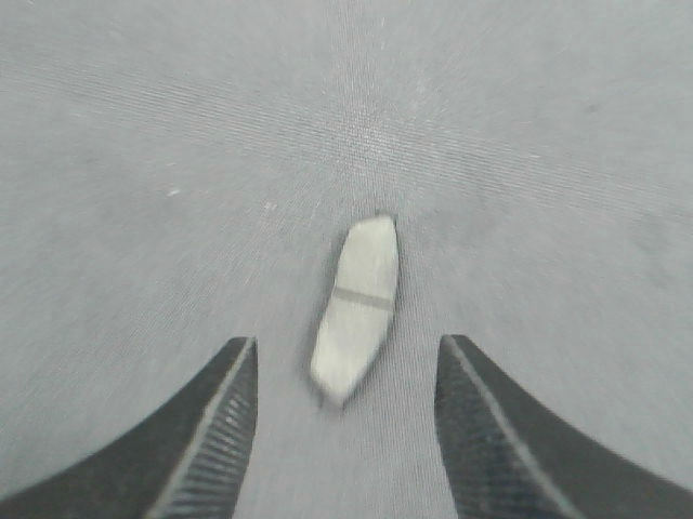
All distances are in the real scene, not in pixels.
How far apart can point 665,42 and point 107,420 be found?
16.48 inches

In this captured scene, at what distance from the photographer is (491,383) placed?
0.311 feet

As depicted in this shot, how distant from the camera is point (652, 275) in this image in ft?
1.025

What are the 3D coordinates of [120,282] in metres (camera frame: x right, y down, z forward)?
(-0.129, 0.023, 0.309)

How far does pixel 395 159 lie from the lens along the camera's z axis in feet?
1.099

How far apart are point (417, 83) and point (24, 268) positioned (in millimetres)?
264

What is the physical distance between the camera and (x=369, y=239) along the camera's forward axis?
0.313 m

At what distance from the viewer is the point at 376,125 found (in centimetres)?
34.2

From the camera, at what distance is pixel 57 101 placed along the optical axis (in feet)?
1.133

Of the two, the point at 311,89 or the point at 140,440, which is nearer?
the point at 140,440

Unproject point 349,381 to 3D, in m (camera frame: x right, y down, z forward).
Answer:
(0.002, 0.076, 0.291)

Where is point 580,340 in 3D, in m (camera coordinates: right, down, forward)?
(0.131, 0.055, 0.300)

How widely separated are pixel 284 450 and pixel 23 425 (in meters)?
0.139

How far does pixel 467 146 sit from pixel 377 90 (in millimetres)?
69

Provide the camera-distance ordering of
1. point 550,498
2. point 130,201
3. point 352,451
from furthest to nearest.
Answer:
point 130,201 > point 352,451 > point 550,498

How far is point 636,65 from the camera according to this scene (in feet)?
1.171

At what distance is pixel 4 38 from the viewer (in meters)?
0.360

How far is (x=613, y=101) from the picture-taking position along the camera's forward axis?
0.348m

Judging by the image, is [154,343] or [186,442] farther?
[154,343]

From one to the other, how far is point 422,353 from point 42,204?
0.241 m

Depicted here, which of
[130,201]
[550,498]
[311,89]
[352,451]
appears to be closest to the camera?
[550,498]

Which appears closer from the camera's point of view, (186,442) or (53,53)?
(186,442)

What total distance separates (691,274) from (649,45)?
0.520 feet
